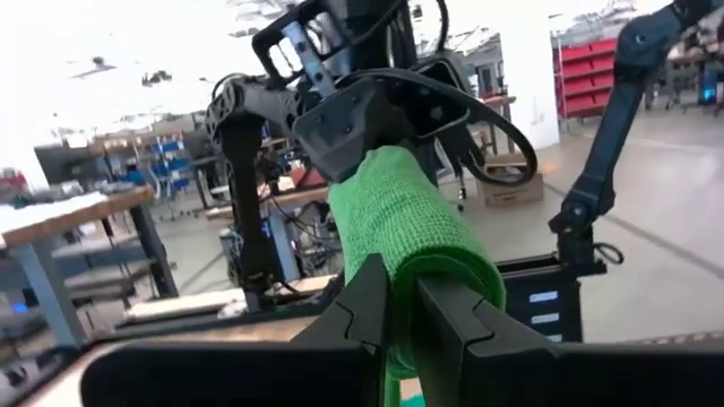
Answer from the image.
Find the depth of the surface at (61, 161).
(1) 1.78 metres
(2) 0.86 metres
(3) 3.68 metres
3
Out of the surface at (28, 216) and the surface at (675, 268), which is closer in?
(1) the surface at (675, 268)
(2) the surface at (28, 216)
2
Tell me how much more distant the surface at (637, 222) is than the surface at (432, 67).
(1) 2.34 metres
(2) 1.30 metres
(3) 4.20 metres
1
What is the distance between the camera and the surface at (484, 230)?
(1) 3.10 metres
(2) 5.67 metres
1
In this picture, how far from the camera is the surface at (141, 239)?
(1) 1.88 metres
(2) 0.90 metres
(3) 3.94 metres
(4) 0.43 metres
1
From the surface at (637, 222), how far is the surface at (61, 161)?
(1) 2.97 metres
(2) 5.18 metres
2
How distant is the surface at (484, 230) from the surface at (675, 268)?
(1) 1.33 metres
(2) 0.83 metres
1
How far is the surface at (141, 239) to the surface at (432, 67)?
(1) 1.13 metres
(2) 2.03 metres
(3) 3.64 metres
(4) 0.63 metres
2
